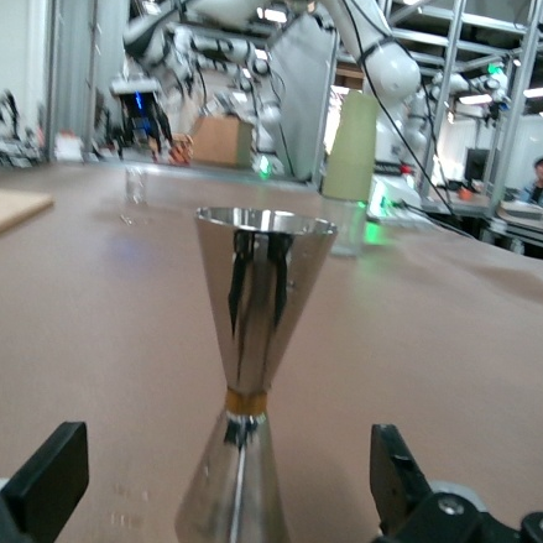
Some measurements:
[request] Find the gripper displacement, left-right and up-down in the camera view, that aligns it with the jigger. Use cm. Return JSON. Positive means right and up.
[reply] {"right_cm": 1.1, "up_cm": 6.2}
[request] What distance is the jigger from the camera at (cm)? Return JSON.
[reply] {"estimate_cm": 14.2}
